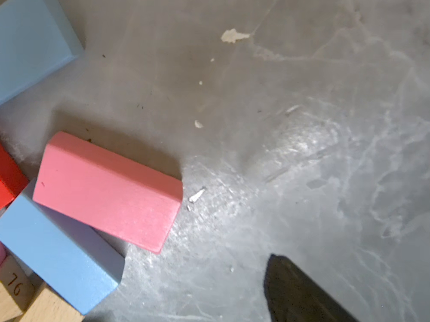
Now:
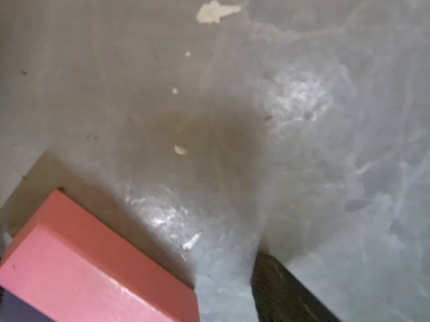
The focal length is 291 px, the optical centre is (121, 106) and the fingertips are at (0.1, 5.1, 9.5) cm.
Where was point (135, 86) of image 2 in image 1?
[175, 76]
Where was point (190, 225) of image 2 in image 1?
[196, 182]
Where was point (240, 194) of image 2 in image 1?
[235, 163]
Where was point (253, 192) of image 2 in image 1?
[245, 163]
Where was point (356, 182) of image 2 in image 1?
[316, 166]
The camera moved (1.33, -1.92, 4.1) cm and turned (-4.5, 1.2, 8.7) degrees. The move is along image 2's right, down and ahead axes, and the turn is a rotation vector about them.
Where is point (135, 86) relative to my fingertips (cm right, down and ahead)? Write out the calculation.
In image 1: (175, 76)
Lens distortion: small
With the camera's turn undone = (175, 76) rotated by (4.5, -1.2, -8.7) degrees = (162, 45)
Disparity in y = 45 - 86 = -41 px
Pixels from centre = 45 - 106 = -61 px
Depth = (focal length × move down - pixels from centre × move ahead) / disparity = (291 × (-1.92) - (-61) × 4.1) / (-41) = (-558.72 - (-250.1)) / (-41) = -308.62 / (-41) = 7.5 cm
Right of the camera = (x - centre x) × depth / focal length = (135 - 121) × 7.5 / 291 = 0.4 cm
Down from the camera = (y - centre y) × depth / focal length = (86 - 106) × 7.5 / 291 = -0.5 cm
Offset = (right, down, depth) - fingertips = (0.4, -0.5, 7.5) - (0.1, 5.1, 9.5) = (0.3, -5.6, -2.0) cm
If I closed now, would that point be between the fingertips? no
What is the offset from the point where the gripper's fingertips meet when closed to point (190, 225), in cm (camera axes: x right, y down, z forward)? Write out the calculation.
In image 1: (196, 182)
Lens distortion: small
With the camera's turn undone = (196, 182) rotated by (4.5, -1.2, -8.7) degrees = (197, 146)
Disparity in y = 146 - 225 = -79 px
Pixels from centre = 146 - 106 = 40 px
Depth = (focal length × move down - pixels from centre × move ahead) / disparity = (291 × (-1.92) - 40 × 4.1) / (-79) = (-558.72 - 164) / (-79) = -722.72 / (-79) = 9.1 cm
Right of the camera ≈ 2.2 cm
Down from the camera ≈ 3.5 cm
Offset = (right, down, depth) - fingertips = (2.2, 3.5, 9.1) - (0.1, 5.1, 9.5) = (2.1, -1.6, -0.4) cm
If I closed now, would that point be between the fingertips? maybe
